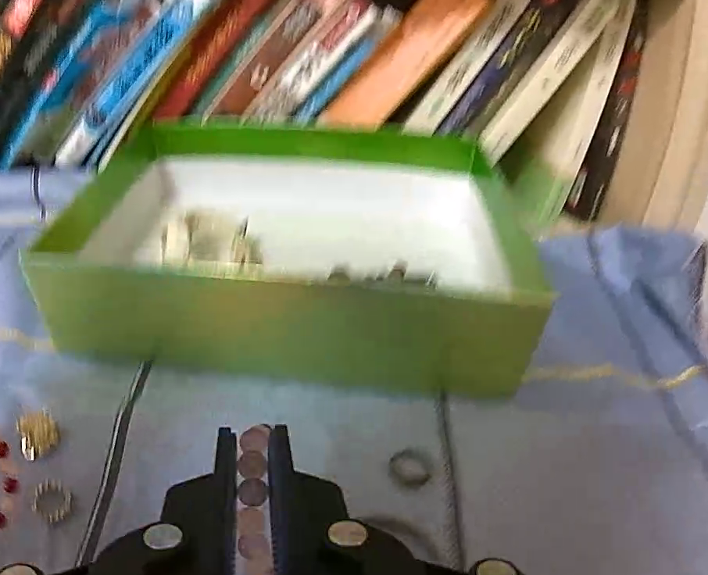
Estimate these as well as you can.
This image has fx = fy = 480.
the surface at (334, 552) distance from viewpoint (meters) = 0.068
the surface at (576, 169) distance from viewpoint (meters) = 0.383
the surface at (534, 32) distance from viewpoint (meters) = 0.317
